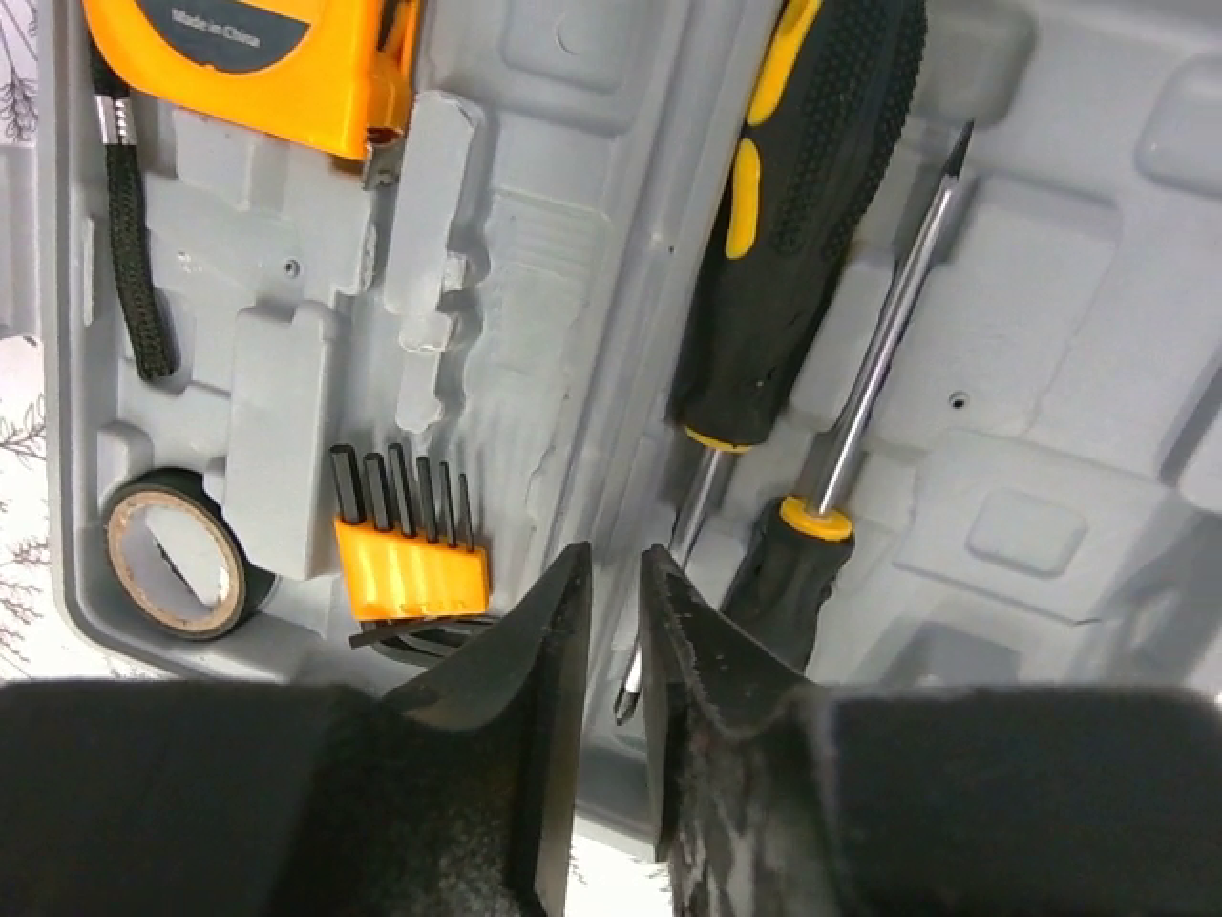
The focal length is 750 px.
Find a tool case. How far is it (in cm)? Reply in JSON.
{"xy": [482, 310], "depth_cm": 15.4}
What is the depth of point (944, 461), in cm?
14.1
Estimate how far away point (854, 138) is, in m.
0.116
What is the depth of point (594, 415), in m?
0.145
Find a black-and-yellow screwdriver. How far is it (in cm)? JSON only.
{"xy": [837, 77], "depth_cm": 11.4}
